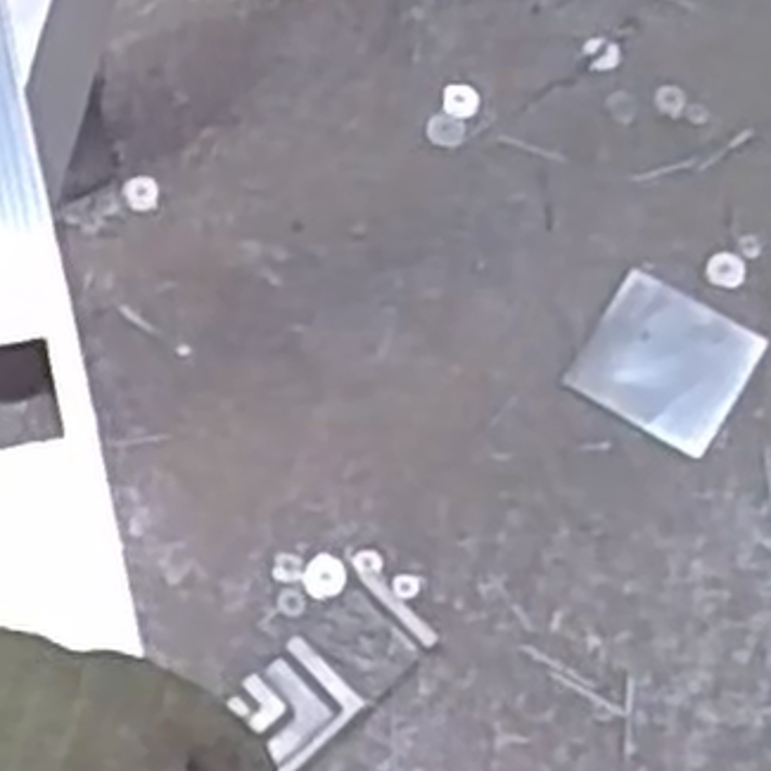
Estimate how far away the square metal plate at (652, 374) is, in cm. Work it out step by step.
Opposite edges: (597, 321), (736, 404)
True span ≈ 10.6 cm
Apparent span = √((736 − 597)² + (404 − 321)²) = 162 px
Focal length ≈ 1780 px
Distance from the camera = focal length × true span / apparent span = 1780 × 10.6 / 162 = 116.5 cm
